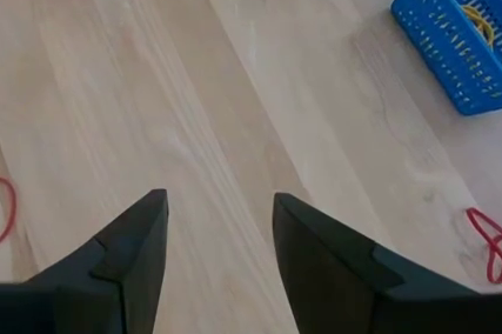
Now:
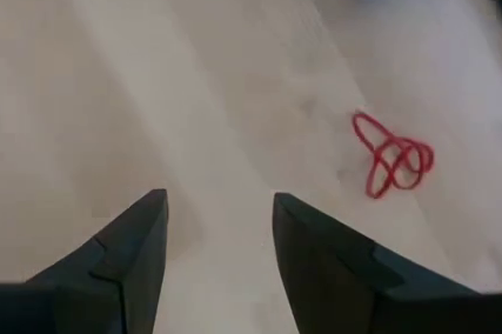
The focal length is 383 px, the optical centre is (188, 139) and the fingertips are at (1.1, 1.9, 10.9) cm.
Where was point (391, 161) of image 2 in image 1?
out of view
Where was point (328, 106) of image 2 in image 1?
[447, 201]
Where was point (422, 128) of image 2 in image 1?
out of view
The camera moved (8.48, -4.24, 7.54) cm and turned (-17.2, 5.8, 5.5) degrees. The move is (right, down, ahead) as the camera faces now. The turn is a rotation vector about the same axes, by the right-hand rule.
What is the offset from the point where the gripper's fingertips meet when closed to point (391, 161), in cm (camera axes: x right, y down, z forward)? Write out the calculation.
In image 1: out of view, so can't triangulate
Depth by eye ≈ 25.6 cm
Right of the camera = (x − centre x) × depth / focal length = (391 − 188) × 25.6 / 383 = 13.6 cm
Down from the camera = (y − centre y) × depth / focal length = (161 − 139) × 25.6 / 383 = 1.5 cm
Offset = (right, down, depth) − fingertips = (13.6, 1.5, 25.6) − (1.1, 1.9, 10.9) = (12.5, -0.4, 14.7) cm
Between the fingers? no
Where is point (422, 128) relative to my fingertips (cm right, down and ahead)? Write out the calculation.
In image 1: out of view, so can't triangulate
Depth by eye ≈ 26.7 cm
Right of the camera ≈ 16.5 cm
Down from the camera ≈ -0.8 cm
Offset = (right, down, depth) − fingertips = (16.5, -0.8, 26.7) − (1.1, 1.9, 10.9) = (15.4, -2.7, 15.8) cm
Between the fingers? no
